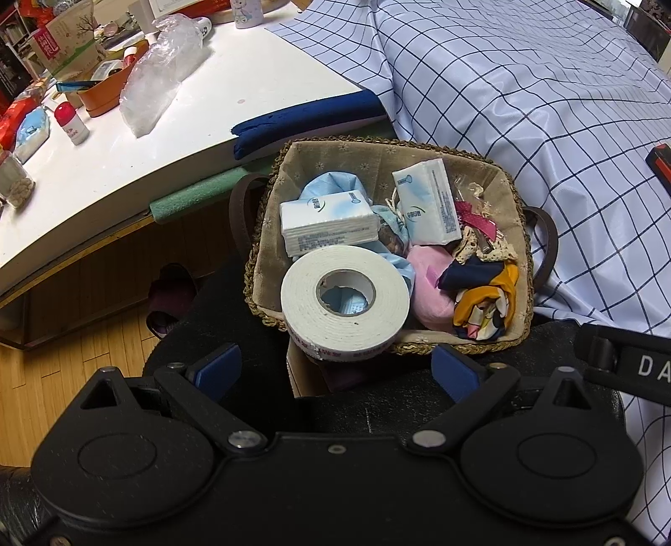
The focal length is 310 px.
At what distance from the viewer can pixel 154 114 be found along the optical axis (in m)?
0.35

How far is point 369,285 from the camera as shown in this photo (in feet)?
0.74

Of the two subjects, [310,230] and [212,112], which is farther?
[212,112]

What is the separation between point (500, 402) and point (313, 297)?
151 mm

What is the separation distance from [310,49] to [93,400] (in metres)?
0.54

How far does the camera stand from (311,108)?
343 mm

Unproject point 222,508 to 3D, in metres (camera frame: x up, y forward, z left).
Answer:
(-0.040, 0.040, 0.020)

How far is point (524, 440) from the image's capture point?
5.3 centimetres

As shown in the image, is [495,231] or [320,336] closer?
[320,336]

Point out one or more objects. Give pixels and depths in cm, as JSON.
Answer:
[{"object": "white table", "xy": [210, 105], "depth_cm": 36.4}, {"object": "woven basket", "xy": [488, 165], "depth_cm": 27.0}, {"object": "plastic bag", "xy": [159, 76], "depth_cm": 36.6}, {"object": "white tape roll", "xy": [344, 298], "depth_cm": 24.1}]

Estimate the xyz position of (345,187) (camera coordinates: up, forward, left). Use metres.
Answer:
(0.084, 0.294, -0.006)

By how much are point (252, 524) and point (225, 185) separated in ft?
1.27

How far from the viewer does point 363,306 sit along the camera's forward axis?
0.23 metres

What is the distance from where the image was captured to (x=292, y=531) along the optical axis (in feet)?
0.12

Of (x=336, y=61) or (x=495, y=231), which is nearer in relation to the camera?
(x=495, y=231)

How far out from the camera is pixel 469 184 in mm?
290

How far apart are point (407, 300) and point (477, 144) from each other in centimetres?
19.5

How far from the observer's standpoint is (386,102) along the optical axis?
35.0cm
